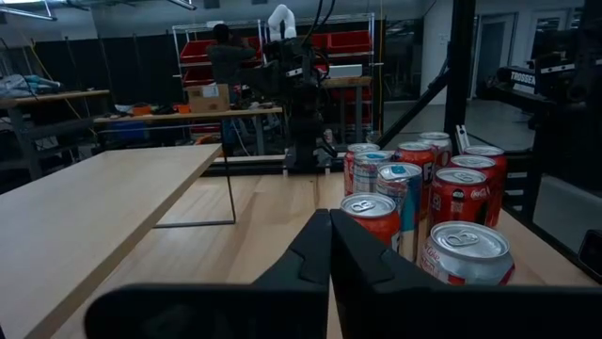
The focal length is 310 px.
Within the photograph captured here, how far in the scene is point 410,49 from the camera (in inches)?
182.63

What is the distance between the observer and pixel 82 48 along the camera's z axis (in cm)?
409.1

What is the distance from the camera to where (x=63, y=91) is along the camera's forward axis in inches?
135.08

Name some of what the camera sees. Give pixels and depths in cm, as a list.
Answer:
- cans [377,216]: 26.1 cm

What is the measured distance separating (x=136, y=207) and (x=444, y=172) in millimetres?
344

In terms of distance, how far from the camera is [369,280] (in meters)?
0.062

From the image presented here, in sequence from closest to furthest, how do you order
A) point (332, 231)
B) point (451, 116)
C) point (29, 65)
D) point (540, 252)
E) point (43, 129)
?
point (332, 231)
point (540, 252)
point (451, 116)
point (43, 129)
point (29, 65)

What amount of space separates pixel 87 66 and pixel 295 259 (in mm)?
5185

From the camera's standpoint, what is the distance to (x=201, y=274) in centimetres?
41.5

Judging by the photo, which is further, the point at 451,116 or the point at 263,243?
the point at 451,116

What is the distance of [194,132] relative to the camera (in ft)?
10.846

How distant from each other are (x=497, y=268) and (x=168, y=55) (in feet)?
15.896

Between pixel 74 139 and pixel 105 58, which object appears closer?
pixel 74 139

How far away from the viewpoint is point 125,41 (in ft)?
13.689

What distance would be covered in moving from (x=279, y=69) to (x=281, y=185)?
0.266m

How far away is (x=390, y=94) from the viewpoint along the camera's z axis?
4734 mm

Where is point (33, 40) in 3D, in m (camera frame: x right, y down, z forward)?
(-3.676, -1.800, 4.112)

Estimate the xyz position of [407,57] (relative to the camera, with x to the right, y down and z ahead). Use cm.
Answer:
(161.0, -175.8, 466.6)
